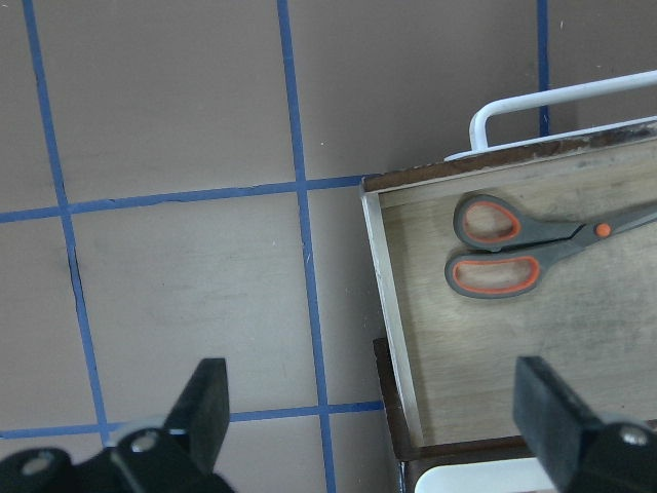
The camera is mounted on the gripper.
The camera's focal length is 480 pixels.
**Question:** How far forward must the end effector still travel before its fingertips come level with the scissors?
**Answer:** 20.4 centimetres.

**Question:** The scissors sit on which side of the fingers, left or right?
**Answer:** Right.

